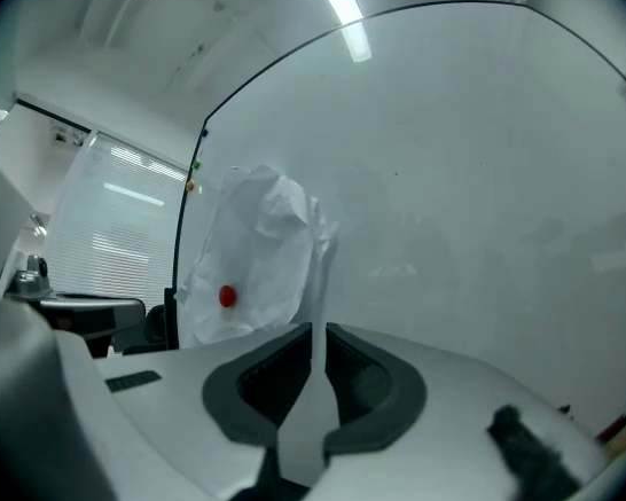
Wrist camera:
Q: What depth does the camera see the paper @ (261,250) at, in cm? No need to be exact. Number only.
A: 20
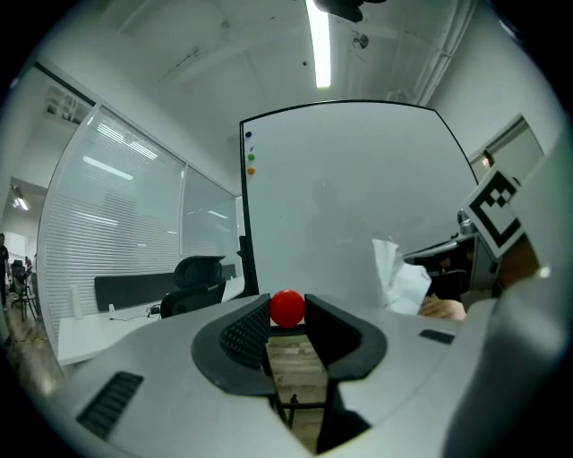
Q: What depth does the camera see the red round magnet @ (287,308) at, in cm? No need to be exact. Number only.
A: 10
